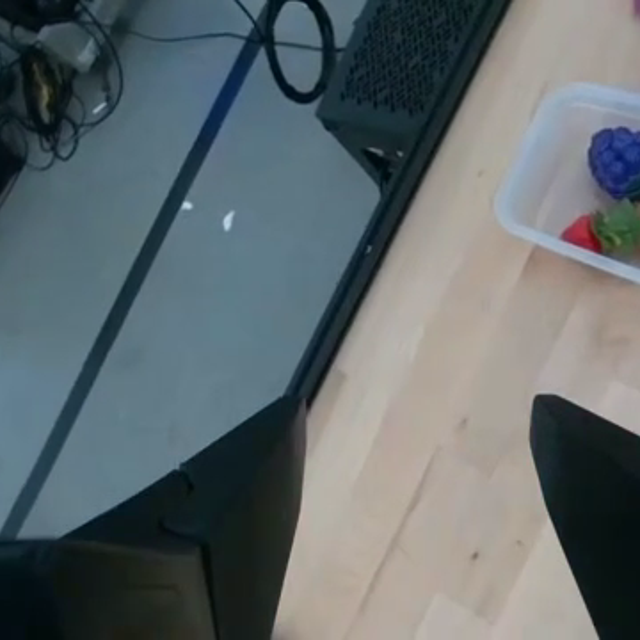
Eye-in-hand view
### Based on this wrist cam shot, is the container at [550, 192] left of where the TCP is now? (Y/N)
N

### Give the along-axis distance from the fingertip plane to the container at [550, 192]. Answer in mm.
371 millimeters

